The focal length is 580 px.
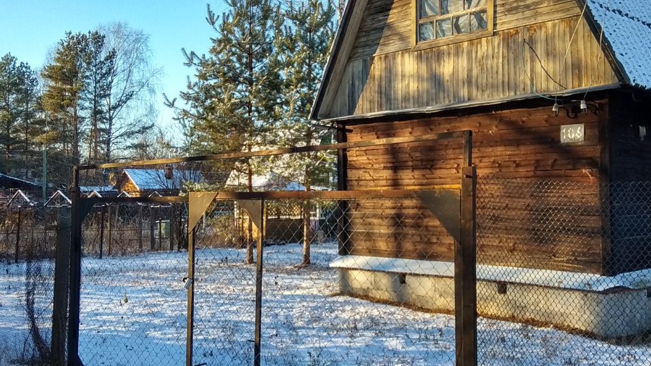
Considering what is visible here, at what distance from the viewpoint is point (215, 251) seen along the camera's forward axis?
21.1 m

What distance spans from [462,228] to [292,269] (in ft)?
43.8

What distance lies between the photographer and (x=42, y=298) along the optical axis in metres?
7.87

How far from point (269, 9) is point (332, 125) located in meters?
6.47

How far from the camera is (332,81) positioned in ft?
39.8

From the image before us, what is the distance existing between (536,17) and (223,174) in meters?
13.4

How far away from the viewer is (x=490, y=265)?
32.7 feet

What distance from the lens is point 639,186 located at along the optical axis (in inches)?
359

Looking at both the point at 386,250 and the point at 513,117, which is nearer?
the point at 513,117

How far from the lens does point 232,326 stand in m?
8.98

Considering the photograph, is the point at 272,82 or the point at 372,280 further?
the point at 272,82

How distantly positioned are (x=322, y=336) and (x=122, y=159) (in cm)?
3218

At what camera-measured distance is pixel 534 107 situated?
943 centimetres

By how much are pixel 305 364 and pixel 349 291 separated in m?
5.05

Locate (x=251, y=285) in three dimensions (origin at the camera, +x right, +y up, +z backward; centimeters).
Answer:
(-160, -222, -1282)

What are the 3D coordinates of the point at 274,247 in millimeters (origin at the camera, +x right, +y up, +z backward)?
(-2095, -2657, -24342)

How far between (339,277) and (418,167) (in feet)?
9.75

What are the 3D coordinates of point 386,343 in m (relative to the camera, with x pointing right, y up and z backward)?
(0.85, -2.21, -8.06)

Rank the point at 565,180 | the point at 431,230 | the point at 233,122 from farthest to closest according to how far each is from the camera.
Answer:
the point at 233,122, the point at 431,230, the point at 565,180

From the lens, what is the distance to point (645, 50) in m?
8.94

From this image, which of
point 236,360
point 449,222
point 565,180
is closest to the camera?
point 449,222

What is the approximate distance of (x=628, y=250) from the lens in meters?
8.78

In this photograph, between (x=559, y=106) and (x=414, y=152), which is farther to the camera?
(x=414, y=152)
